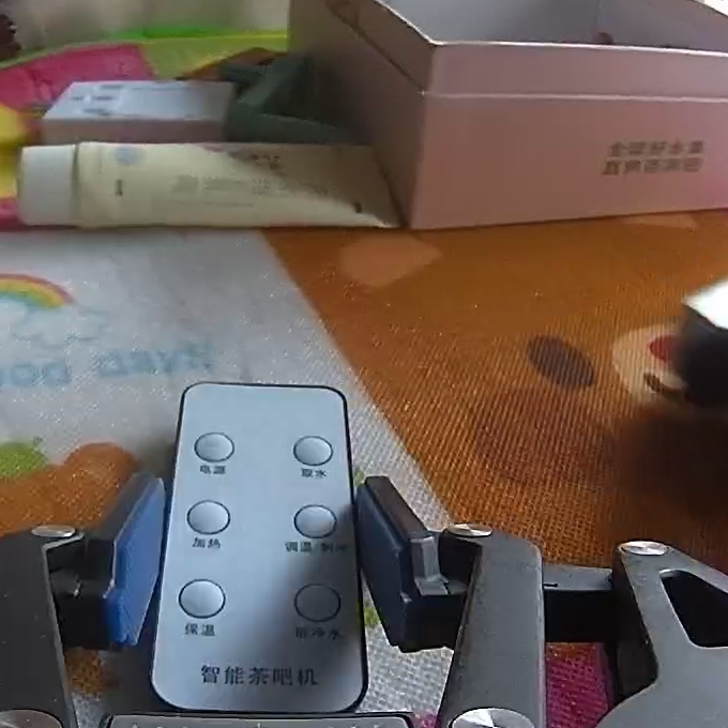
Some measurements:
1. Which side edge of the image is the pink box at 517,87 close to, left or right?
right
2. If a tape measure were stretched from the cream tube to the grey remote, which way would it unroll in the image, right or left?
right
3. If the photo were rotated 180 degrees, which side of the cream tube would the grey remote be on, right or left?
left
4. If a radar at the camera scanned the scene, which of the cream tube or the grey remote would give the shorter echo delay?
the grey remote
